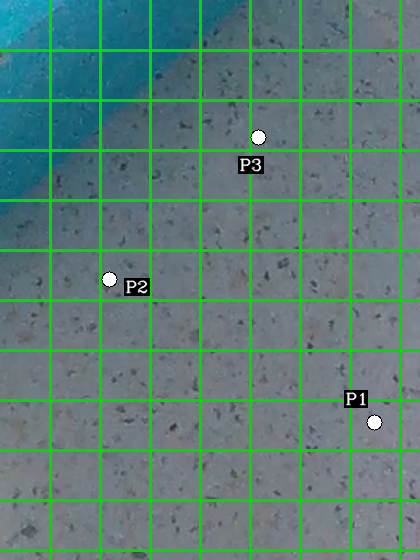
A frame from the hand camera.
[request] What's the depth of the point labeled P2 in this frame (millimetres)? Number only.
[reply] 226
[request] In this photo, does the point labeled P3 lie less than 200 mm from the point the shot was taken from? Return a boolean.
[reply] false
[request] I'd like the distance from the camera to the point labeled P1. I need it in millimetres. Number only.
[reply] 250
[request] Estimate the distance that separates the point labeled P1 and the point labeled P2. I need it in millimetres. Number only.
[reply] 97
